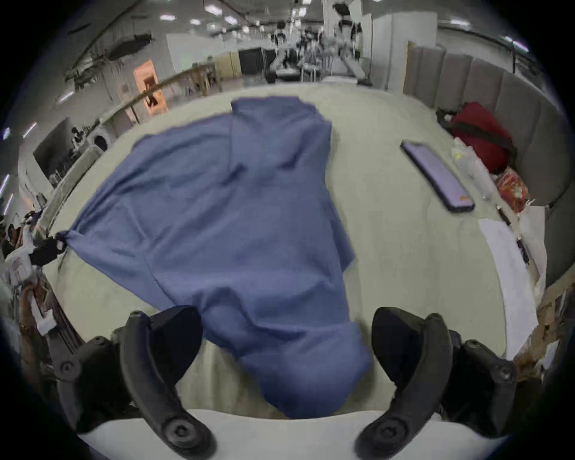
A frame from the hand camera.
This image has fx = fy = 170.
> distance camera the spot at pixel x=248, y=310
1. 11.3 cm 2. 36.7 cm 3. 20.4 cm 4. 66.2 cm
1.
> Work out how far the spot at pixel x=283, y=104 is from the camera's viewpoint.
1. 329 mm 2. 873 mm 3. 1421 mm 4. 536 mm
1.
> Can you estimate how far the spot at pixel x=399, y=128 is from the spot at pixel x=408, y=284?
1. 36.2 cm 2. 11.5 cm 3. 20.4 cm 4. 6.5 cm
1.
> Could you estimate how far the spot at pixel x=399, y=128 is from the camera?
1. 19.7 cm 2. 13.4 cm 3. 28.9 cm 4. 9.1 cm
3.
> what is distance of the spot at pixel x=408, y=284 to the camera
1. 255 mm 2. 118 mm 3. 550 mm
2.
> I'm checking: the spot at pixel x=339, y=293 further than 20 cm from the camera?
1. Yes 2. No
2.
